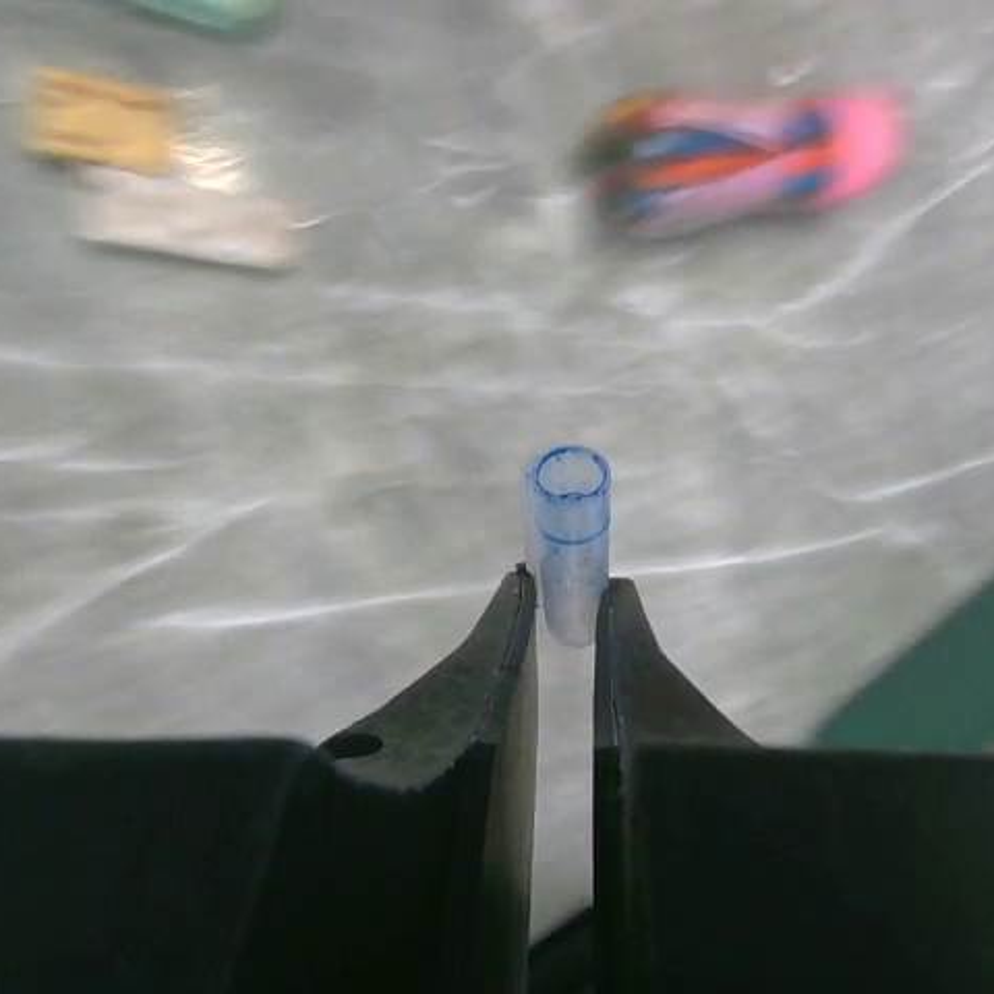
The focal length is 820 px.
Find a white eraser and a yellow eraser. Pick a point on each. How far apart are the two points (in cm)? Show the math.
White eraser: pixel (166, 216), depth ≈ 22.8 cm
Yellow eraser: pixel (83, 119), depth ≈ 21.5 cm
Offset in the image plane ≈ 2.6 cm
Depth offset = 22.8 - 21.5 = 1.3 cm
Total distance = √(offset in the image plane² + depth offset²) = √(2.6² + 1.3²) = 2.9 cm
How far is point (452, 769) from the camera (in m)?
0.061
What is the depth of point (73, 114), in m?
0.213
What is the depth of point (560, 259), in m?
0.305
